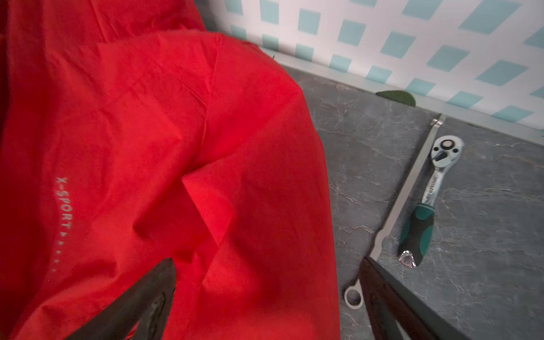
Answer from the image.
By my estimate, pixel (484,116) is 270 millimetres from the camera.
The photo places pixel (190,153) at a depth of 187 millimetres.
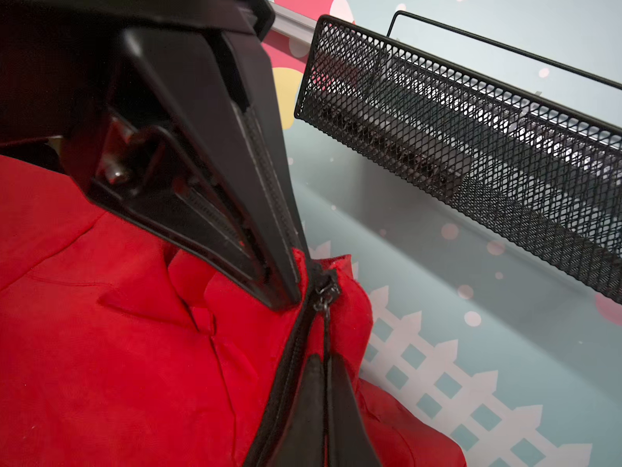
By my estimate, pixel (459,56) is 322 millimetres from the camera.
The photo places pixel (587,434) at a depth of 315 millimetres.
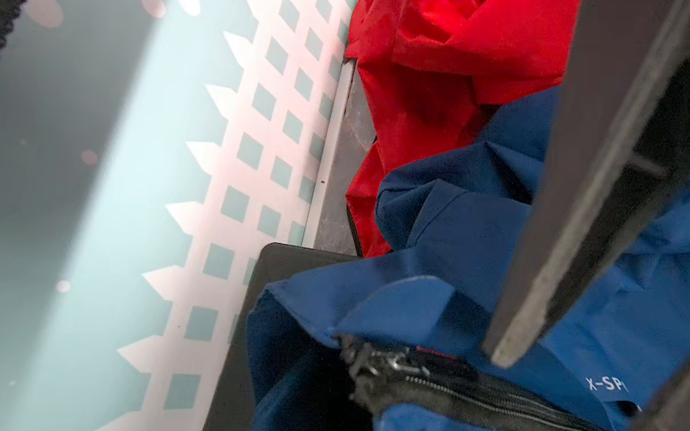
By my estimate, pixel (72,47) is 324 millimetres from the camera.
The photo places pixel (46,204) at a depth of 308 millimetres.
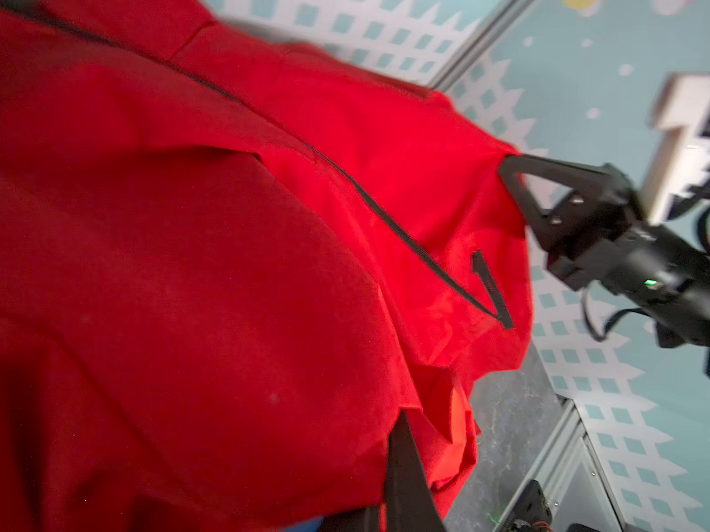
By my estimate, pixel (349,17) is 426 millimetres from the camera.
The photo places pixel (425,506) at a depth of 61 millimetres.
